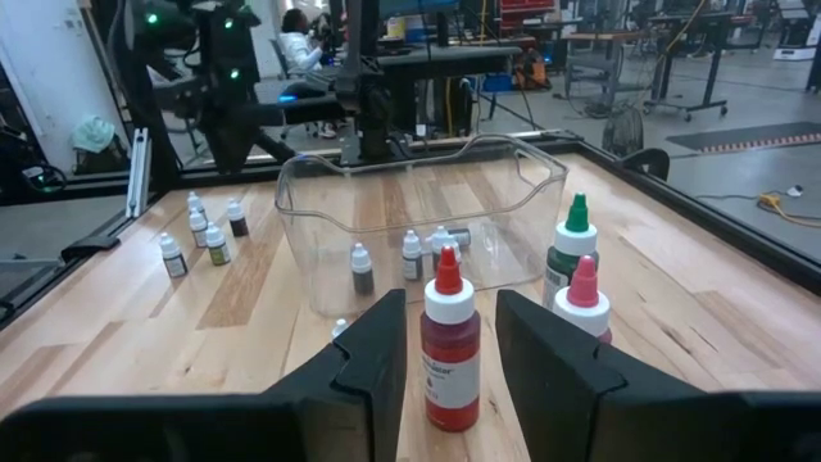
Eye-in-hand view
To put the cap at (583, 293) where the red-capped bottle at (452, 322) is, should it go right or left in the photo? -> left
Is the red-capped bottle narrow enough for the robot's fingers, which open to 2 cm? Return a boolean. -> false
